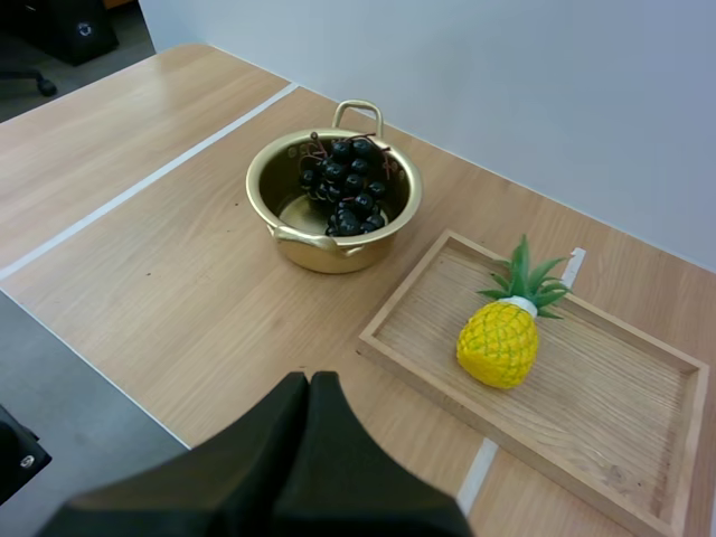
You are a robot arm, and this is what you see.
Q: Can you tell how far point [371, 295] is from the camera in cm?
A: 41.9 cm
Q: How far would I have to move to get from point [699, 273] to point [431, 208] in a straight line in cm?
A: 29.9 cm
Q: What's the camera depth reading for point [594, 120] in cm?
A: 43.9 cm
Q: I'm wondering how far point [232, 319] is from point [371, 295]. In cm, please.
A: 13.2 cm
